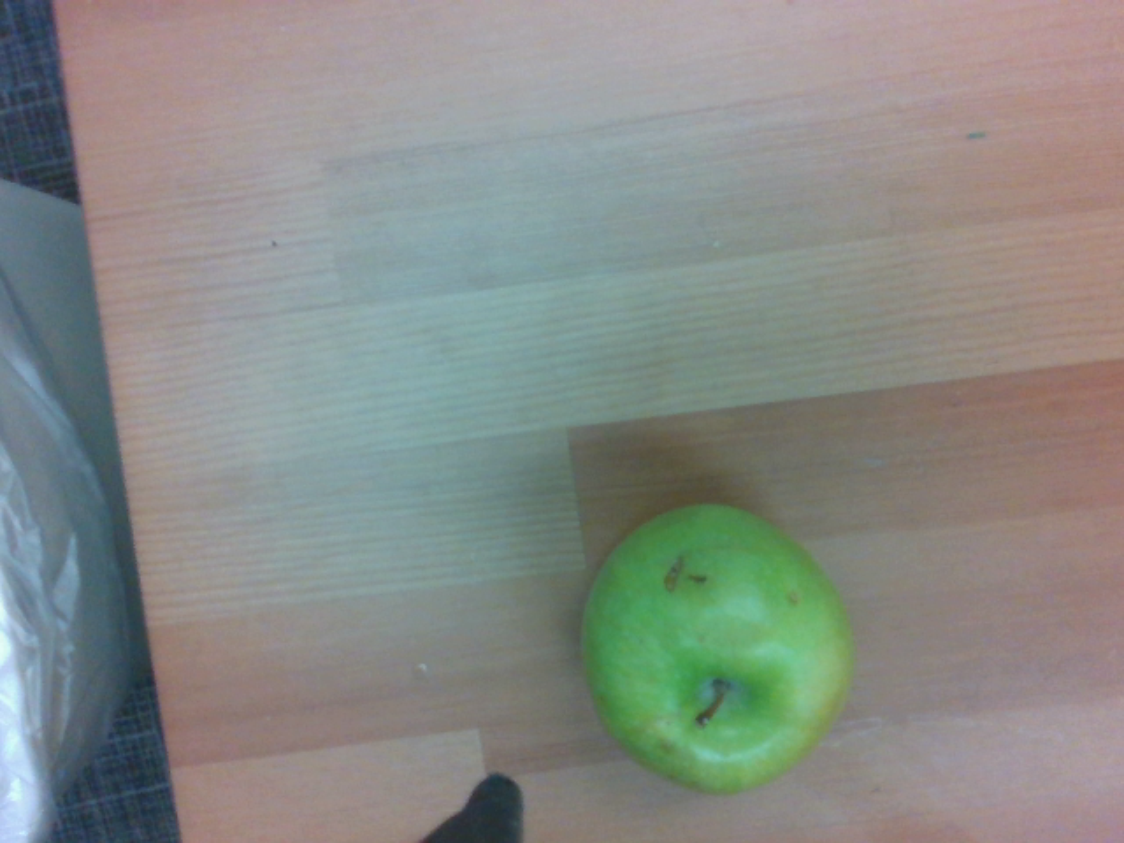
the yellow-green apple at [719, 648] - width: 66 millimeters.
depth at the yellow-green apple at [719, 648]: 248 millimeters.
